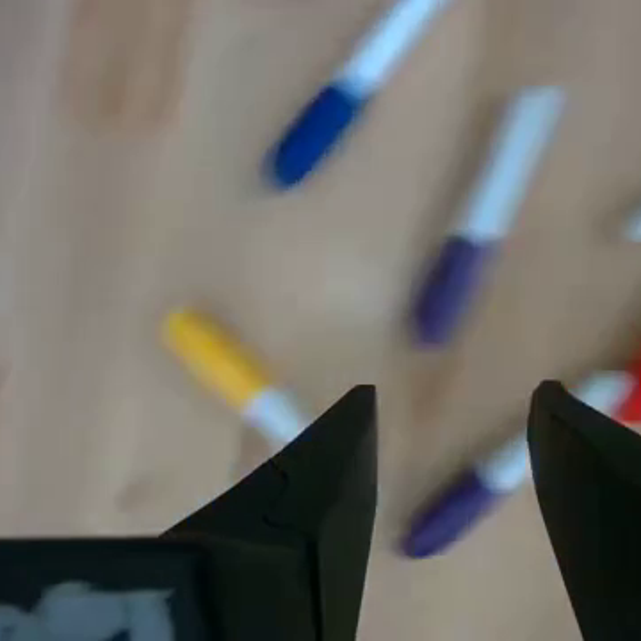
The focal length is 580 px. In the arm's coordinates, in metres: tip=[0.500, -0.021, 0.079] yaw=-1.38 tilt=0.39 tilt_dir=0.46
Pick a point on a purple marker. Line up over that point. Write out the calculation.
Purple marker: pixel (456, 508)
Where the gripper would land: (466, 379)
Offset right in the image ≈ -0.004 m
Offset up in the image ≈ -0.040 m
Image right, in the arm's axes = (cos(yaw), sin(yaw)) = (cos(-1.38), sin(-1.38)) = (0.190, -0.982)
Image up, in the arm's axes = (-sin(yaw), cos(yaw)) = (0.982, 0.190)
Move = offset right × image right + offset up × image up = -0.004 × (0.190, -0.982) + (-0.040) × (0.982, 0.190) = (-0.040, -0.004) m
Goal = tip + move = (0.500, -0.021) + (-0.040, -0.004) = (0.460, -0.025) m
Length of the move = √((-0.040)² + (-0.004)²) = 0.040 m
Lined up before the move (within 0.02 m)? 0.040 ≥ 0.02, so no
